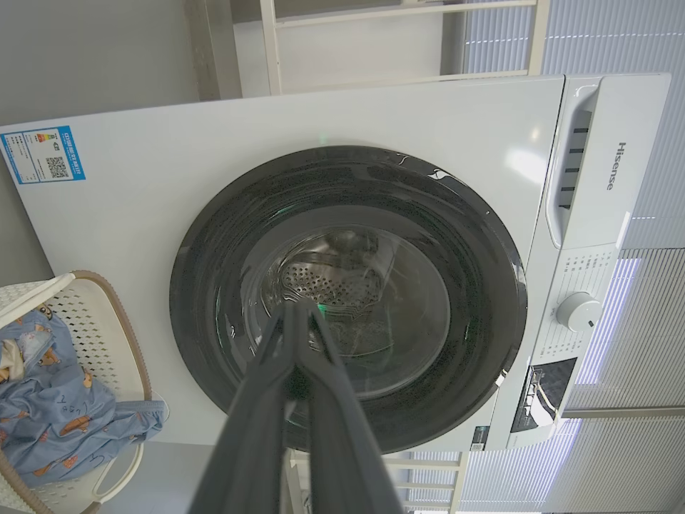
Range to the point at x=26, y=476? 0.373 meters
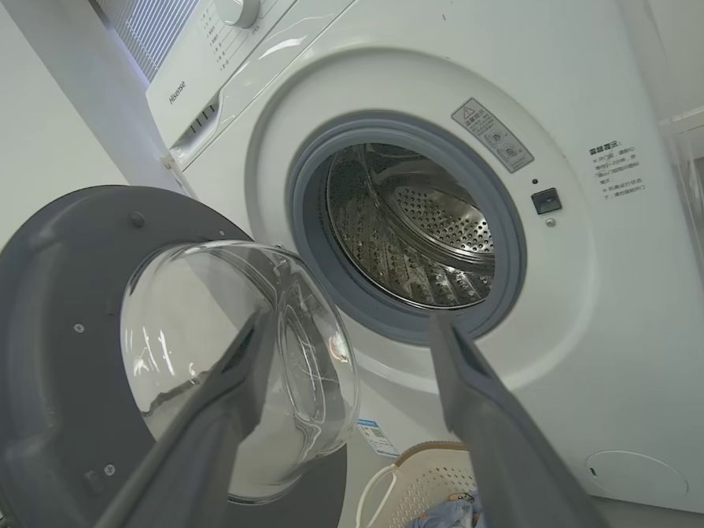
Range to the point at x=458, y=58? 0.303 meters
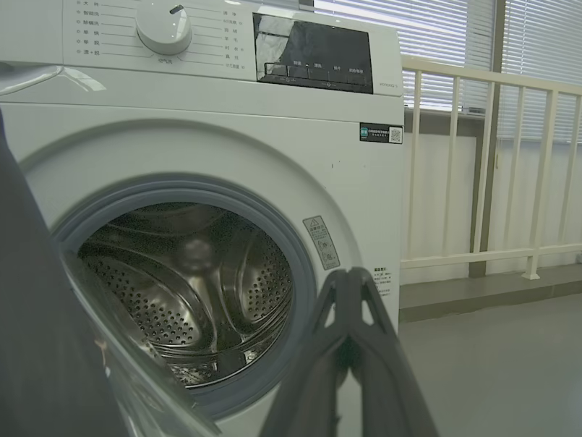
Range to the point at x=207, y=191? 0.428 meters
